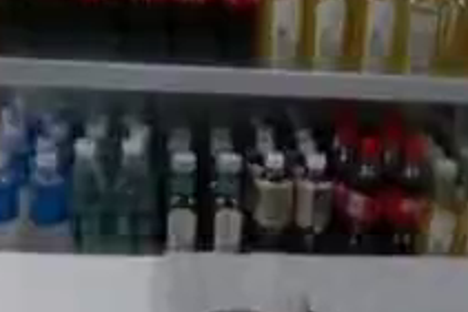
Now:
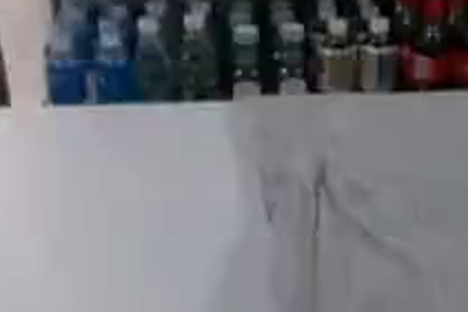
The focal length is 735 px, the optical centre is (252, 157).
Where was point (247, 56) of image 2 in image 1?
[184, 183]
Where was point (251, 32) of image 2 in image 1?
[189, 159]
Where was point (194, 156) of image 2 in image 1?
out of view
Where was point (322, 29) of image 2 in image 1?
[260, 162]
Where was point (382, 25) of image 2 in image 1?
[319, 160]
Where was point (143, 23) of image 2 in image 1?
[81, 144]
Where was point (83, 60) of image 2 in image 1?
[16, 177]
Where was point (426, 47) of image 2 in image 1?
[361, 185]
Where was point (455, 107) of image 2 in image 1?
[377, 273]
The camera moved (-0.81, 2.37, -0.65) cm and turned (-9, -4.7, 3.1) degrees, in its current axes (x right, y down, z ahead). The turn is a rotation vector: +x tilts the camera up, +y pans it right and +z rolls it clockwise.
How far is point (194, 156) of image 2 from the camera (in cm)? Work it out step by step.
Same point in image 1: out of view, so can't triangulate
Estimated depth ≈ 35.0 cm
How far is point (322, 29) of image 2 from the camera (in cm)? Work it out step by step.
Same point in image 1: (260, 162)
Lens distortion: small
Without the rotation = (260, 162) rotated by (9, 4.7, -3.1) degrees = (318, 43)
Disparity in y = 43 - 29 = 14 px
Pixels from centre = 43 - 157 = -114 px
Depth = (focal length · move down - pixels from centre · move ahead) / disparity = (735 · 2.37 - (-114) · (-0.65)) / 14 = (1741.95 - 74.1) / 14 = 1667.85 / 14 = 119.1 cm
